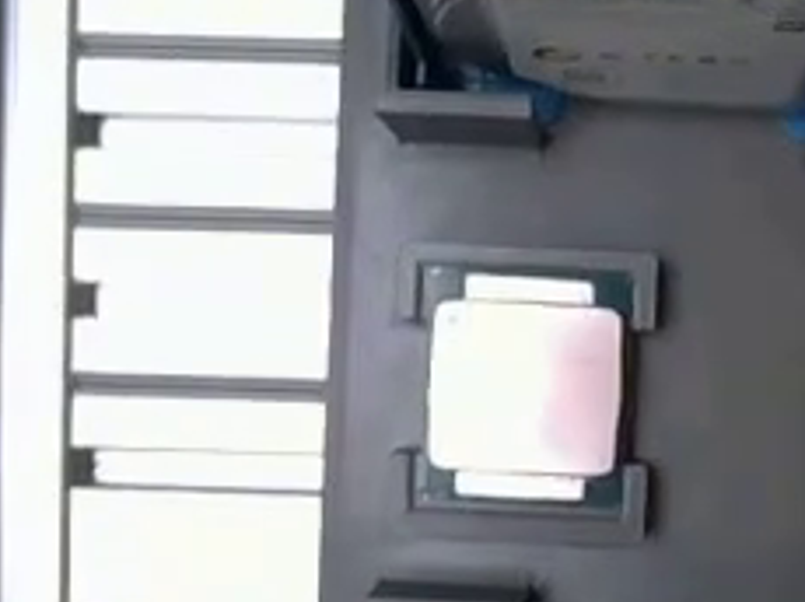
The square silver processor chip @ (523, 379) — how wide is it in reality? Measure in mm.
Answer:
The square silver processor chip @ (523, 379): about 42 millimeters.
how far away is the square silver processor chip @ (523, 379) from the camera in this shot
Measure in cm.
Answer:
I'd say 30.5 centimeters.
